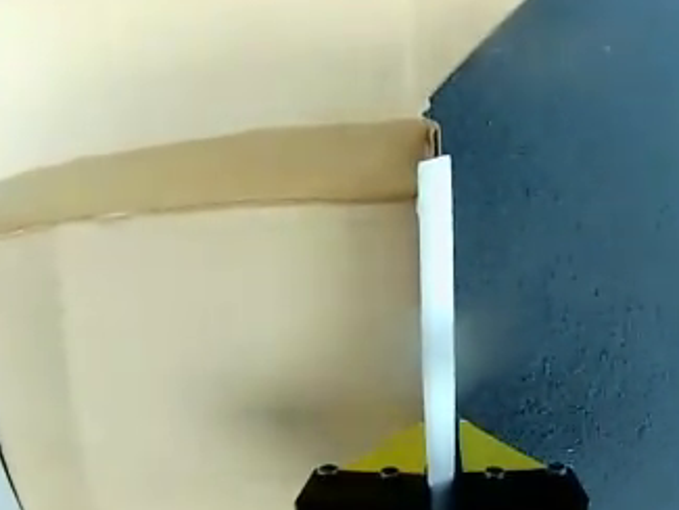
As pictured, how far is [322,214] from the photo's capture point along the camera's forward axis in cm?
10.7

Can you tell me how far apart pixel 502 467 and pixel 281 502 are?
6.6 centimetres

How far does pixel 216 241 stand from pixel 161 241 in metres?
0.018

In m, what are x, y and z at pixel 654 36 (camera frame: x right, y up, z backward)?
(0.091, 0.070, -0.096)

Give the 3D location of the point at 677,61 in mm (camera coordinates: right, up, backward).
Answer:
(98, 62, -95)

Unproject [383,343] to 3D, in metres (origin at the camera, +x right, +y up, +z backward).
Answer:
(0.010, -0.021, -0.103)

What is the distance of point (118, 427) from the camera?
0.120 meters

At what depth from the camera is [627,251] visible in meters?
0.099

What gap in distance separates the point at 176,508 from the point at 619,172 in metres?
0.165

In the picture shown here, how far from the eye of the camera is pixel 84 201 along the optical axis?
121mm

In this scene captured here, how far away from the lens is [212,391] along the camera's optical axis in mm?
112

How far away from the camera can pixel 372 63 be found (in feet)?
0.338

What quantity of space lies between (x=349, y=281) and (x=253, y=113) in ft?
0.161

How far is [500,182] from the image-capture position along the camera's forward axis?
106 mm

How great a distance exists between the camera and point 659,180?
0.097m

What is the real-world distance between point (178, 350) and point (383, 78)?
0.289 ft

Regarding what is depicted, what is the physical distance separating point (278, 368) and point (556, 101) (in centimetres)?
10.1

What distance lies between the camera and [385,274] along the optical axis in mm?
104
